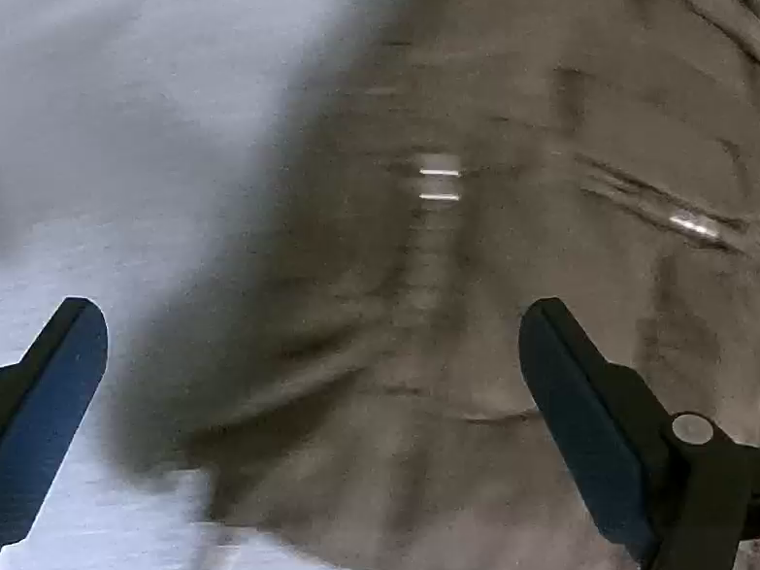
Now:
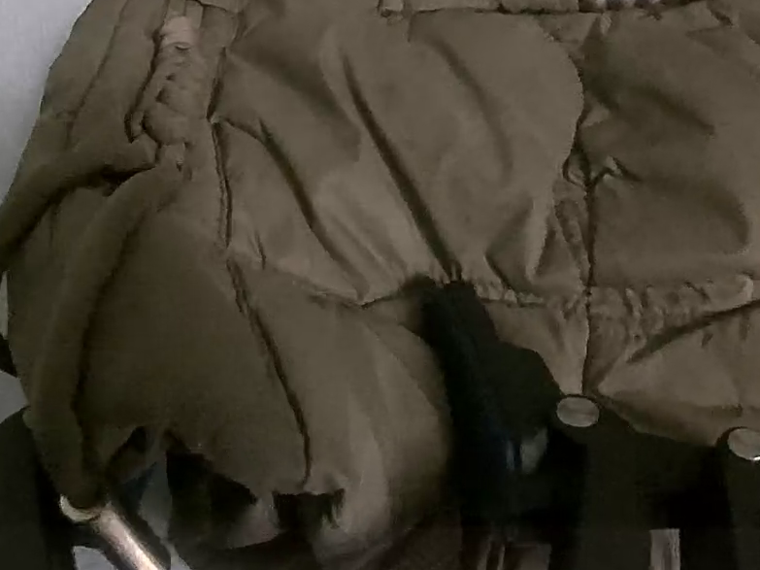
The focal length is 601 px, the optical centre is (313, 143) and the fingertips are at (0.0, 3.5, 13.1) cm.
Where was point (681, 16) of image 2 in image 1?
[714, 257]
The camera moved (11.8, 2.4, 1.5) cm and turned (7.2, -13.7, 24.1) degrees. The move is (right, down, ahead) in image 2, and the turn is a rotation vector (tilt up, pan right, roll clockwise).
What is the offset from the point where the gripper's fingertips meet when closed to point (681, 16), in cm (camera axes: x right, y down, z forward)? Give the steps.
Same point in image 1: (714, 257)
Lens distortion: too large to triangulate
Depth by eye ≈ 14.7 cm
Right of the camera ≈ 10.6 cm
Down from the camera ≈ -3.7 cm
Offset = (right, down, depth) - fingertips = (10.6, -3.7, 14.7) - (0.0, 3.5, 13.1) = (10.6, -7.2, 1.6) cm
Between the fingers? no
